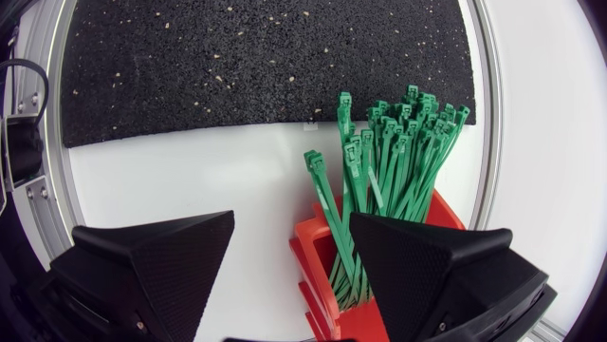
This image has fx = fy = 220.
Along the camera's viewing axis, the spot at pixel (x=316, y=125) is 212 mm out.
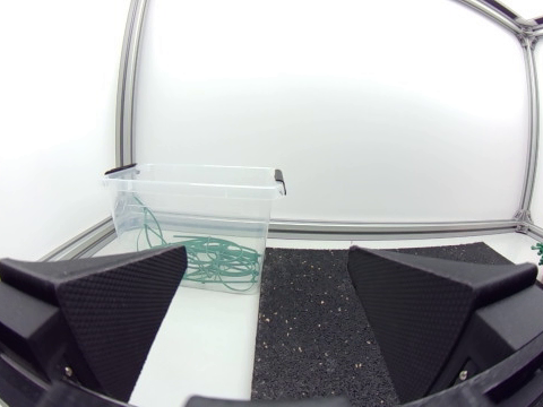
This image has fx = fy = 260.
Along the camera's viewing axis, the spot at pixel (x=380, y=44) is 527 mm out.
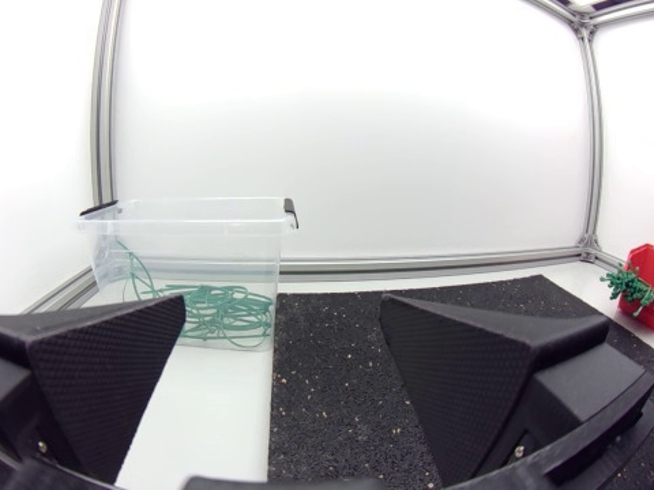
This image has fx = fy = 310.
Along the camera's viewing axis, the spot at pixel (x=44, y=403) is 32 mm out.
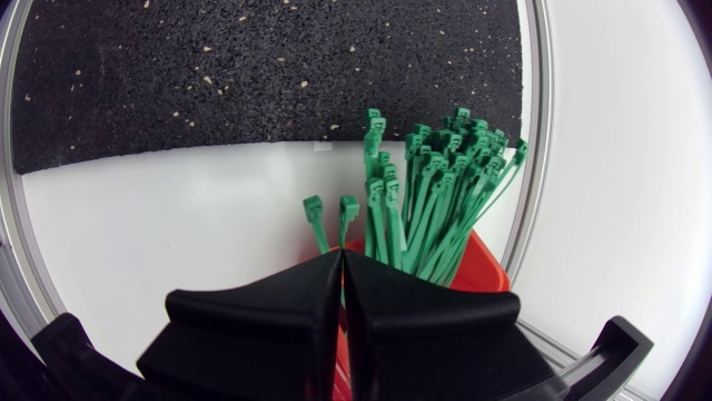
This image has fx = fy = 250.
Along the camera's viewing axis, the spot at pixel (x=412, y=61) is 194 mm out.
